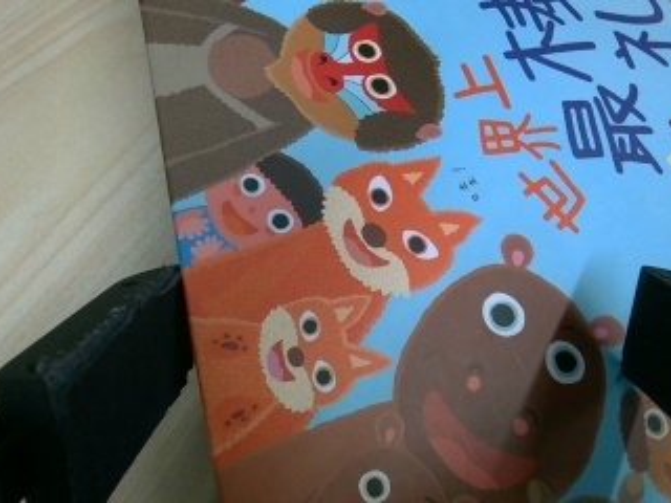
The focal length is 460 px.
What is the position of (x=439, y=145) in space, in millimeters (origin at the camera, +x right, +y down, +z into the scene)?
(22, -22, 95)

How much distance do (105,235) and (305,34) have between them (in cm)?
7.5

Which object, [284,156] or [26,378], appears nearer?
[26,378]

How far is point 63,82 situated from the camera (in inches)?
5.51

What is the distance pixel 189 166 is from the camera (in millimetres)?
86

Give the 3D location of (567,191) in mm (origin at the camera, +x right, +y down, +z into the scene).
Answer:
(51, -13, 96)

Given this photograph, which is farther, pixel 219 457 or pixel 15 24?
pixel 15 24

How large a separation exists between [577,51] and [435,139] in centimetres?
5.2

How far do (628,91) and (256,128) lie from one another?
9.3 cm

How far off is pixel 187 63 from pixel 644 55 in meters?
0.12

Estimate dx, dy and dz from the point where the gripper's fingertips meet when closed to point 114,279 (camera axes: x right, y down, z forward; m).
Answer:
(-0.075, 0.000, 0.011)

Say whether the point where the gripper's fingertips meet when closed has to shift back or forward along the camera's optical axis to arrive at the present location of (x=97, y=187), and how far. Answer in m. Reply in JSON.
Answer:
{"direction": "forward", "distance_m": 0.019}

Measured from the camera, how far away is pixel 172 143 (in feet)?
0.29

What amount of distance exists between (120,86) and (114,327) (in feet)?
0.34

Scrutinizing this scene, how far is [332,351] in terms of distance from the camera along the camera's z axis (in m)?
0.08

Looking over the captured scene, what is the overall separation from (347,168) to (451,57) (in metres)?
0.04

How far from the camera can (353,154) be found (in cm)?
9.2

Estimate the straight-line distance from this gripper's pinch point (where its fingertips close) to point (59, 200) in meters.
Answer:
0.10

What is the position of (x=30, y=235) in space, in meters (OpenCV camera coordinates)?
(-0.080, -0.004, 0.124)

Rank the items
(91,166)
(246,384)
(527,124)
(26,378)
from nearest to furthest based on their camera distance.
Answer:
1. (26,378)
2. (246,384)
3. (527,124)
4. (91,166)

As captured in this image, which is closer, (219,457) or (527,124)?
(219,457)

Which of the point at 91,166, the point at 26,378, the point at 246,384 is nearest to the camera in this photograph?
the point at 26,378

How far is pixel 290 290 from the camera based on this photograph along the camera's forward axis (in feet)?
0.27

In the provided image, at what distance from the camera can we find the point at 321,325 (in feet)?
0.26

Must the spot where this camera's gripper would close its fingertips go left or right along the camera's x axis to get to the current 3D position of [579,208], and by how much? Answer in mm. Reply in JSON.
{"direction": "right", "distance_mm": 36}

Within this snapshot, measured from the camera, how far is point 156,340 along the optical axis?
0.07 metres

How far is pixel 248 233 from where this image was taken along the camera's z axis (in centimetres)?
8.4
